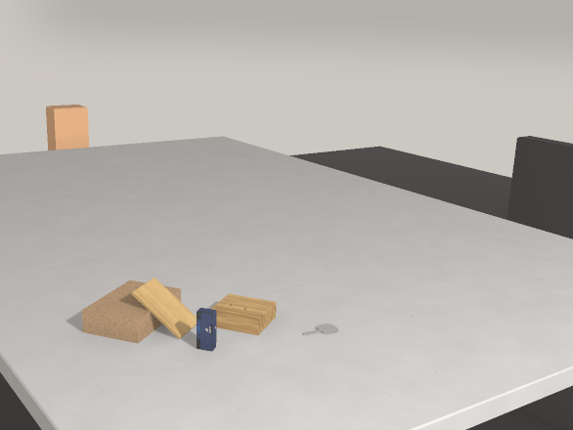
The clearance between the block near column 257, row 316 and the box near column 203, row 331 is 6cm.
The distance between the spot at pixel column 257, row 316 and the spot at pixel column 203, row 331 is 9cm.
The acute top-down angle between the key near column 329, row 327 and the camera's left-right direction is 31°.
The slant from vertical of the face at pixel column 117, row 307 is 90°.
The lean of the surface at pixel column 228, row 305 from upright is 90°.
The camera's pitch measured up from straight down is 75°.
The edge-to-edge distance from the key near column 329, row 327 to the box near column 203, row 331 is 13cm.
